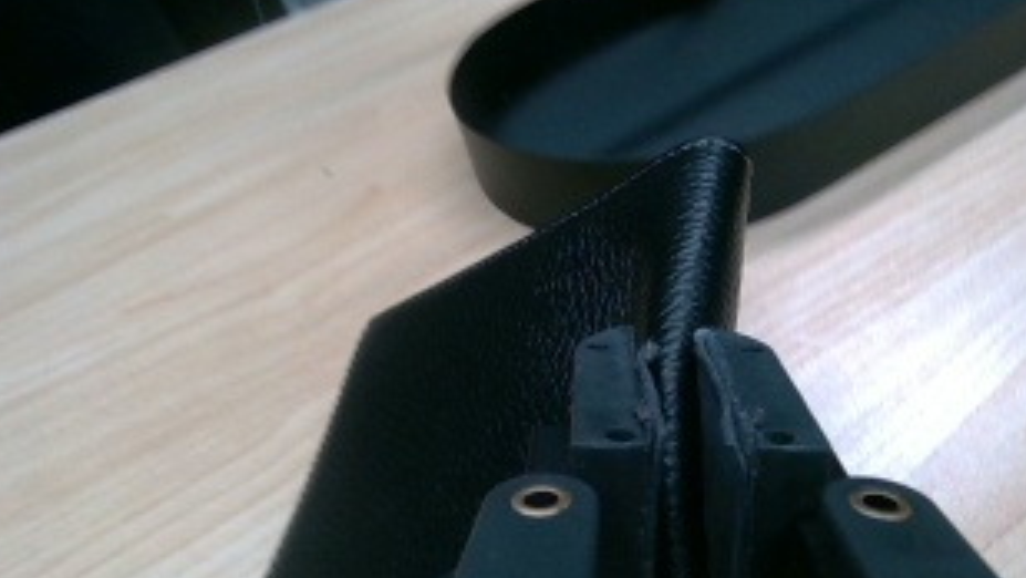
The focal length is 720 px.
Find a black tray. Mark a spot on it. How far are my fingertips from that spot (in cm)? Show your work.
Where the fingertips would meet: pixel (659, 397), depth ≈ 11.4 cm
Black tray: pixel (801, 54), depth ≈ 28.4 cm
Forward = object depth - fingertip depth = 28.4 - 11.4 = 17.0 cm
Right of the fingertips ≈ 7.1 cm
Down from the fingertips ≈ -12.4 cm
Distance = sqrt(forward^2 + right^2 + down^2) = sqrt(17.0^2 + 7.1^2 + (-12.4)^2) = 22.2 cm
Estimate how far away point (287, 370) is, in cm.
21.5
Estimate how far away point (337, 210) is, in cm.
27.3
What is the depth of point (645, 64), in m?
0.300
